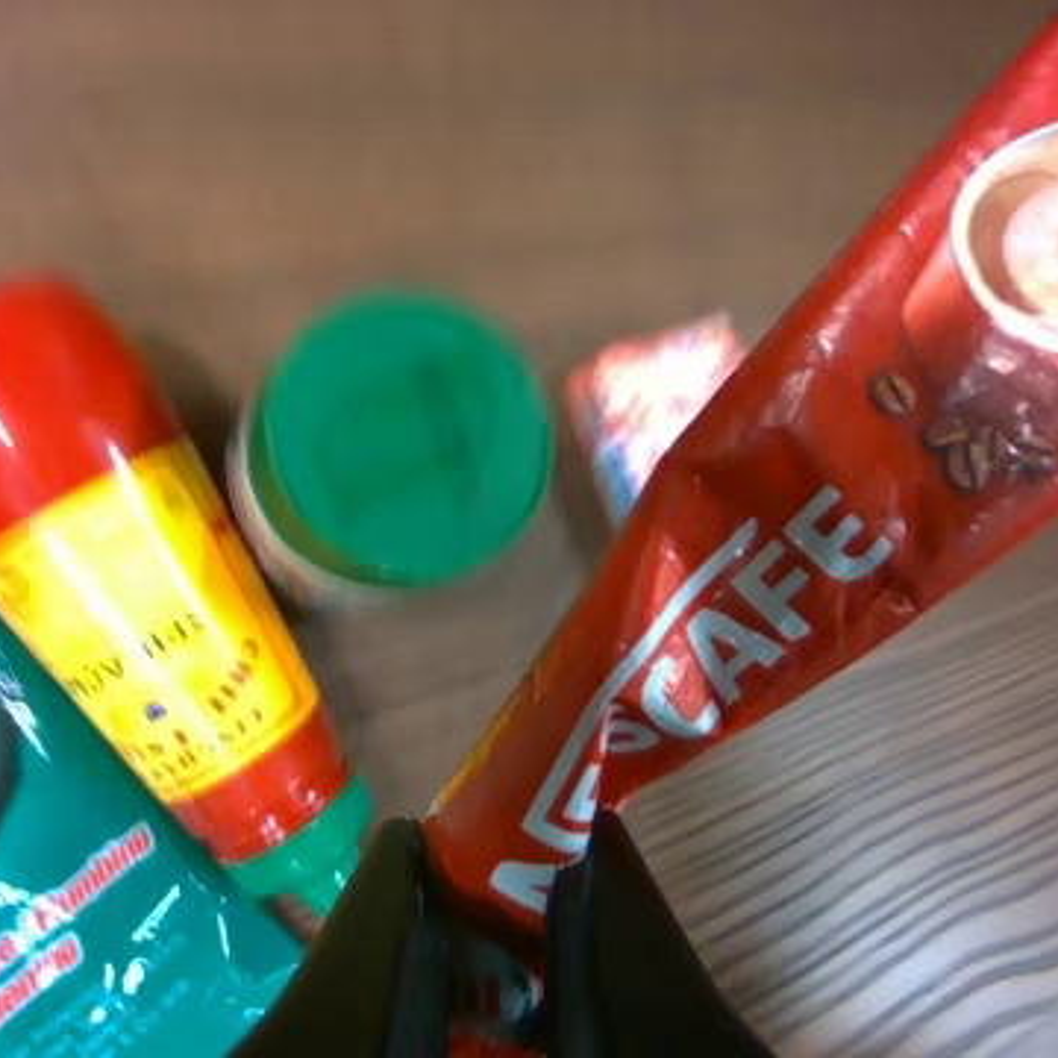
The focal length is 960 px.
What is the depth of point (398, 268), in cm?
30.8
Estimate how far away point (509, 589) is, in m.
0.302
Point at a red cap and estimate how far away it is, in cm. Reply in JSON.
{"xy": [7, 395], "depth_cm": 20.1}
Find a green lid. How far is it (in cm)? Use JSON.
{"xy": [404, 424], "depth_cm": 21.0}
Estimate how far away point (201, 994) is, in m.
0.235
